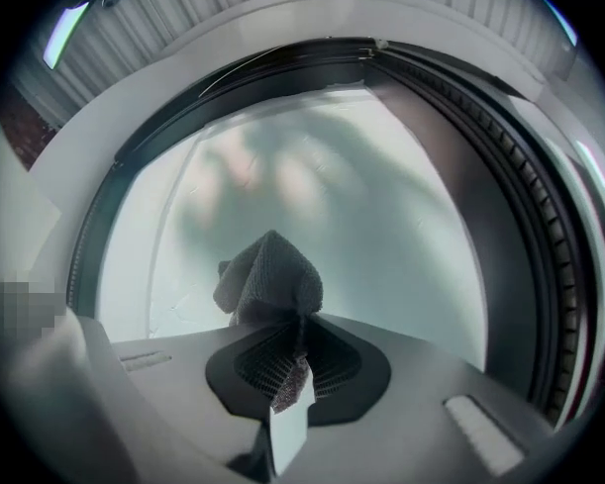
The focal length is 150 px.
Where along the depth axis is the spot at (364,265), counting from the camera? Reply in plain English. Along the camera's viewing axis, the spot at (364,265) is 11.3 centimetres out.
farther from camera: the spot at (305,226) than the spot at (395,251)? yes
Is the spot at (171,302) nearer the camera than the spot at (391,306) is? no
In this photo, does the spot at (360,245) lie less than 7.7 centimetres from the point the shot was taken from? no
What's the length of the vector from the spot at (305,226) to the spot at (360,245)? Reply in plain English. Taking depth into account, the spot at (305,226) and the spot at (360,245) are 5.2 centimetres apart.
The spot at (312,184) is how far from the spot at (171,302)? Reply in plain English. The segment joining the spot at (171,302) and the spot at (312,184) has a length of 21.4 centimetres.
Between the spot at (395,251) and the spot at (391,306), what's the distance? Reply in plain English. The 3D distance between the spot at (395,251) and the spot at (391,306) comes to 4.4 centimetres.
